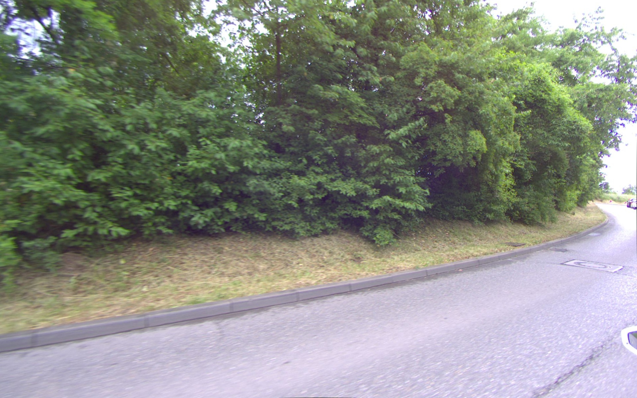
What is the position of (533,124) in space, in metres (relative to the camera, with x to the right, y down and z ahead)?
(9.67, -3.37, 14.83)

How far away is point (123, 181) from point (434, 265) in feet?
20.3

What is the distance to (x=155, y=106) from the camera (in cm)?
646

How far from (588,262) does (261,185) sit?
26.2ft

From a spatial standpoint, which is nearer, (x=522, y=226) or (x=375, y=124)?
(x=375, y=124)

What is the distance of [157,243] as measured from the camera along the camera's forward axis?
6081mm

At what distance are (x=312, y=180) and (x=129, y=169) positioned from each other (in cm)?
363

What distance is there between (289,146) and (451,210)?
23.4 ft

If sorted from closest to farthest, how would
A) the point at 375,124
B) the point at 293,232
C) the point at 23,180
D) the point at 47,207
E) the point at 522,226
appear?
the point at 23,180 → the point at 47,207 → the point at 293,232 → the point at 375,124 → the point at 522,226

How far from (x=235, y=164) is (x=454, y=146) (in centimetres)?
561

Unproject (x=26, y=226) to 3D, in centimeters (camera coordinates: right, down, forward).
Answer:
(-434, 35, 481)

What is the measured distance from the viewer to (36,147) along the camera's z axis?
495 cm

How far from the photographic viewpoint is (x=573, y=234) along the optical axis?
13.3 metres

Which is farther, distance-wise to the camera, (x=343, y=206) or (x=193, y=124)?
(x=343, y=206)

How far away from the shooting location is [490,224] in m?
12.8

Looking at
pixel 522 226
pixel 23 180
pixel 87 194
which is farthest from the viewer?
pixel 522 226

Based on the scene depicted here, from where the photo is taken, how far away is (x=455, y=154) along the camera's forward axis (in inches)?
350

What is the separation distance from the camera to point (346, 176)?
8.46 metres

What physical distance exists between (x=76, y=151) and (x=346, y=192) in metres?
5.94

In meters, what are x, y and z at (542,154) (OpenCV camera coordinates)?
(8.99, -1.85, 13.27)

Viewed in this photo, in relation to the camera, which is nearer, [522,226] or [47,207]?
[47,207]

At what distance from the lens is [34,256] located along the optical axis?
5082mm

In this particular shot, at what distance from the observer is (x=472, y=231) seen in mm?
11341
